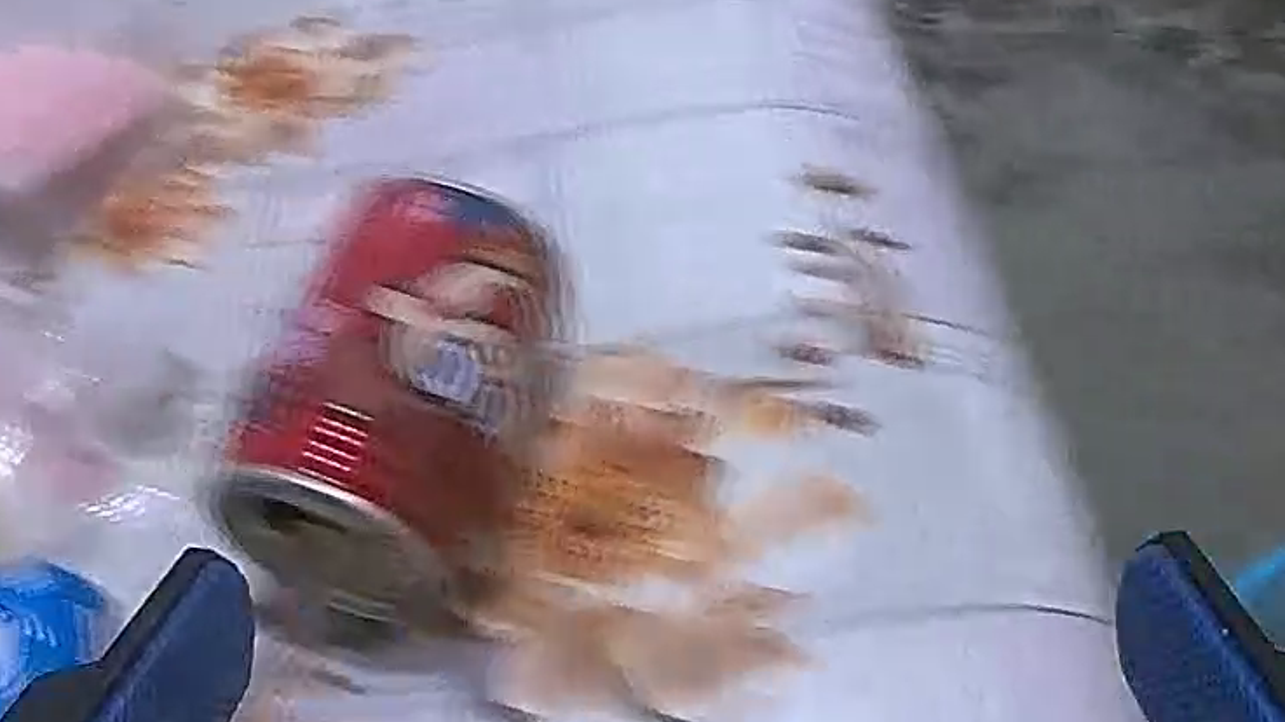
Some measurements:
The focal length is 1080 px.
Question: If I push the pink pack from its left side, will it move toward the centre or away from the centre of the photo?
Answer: toward the centre

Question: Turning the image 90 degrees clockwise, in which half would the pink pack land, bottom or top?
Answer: top

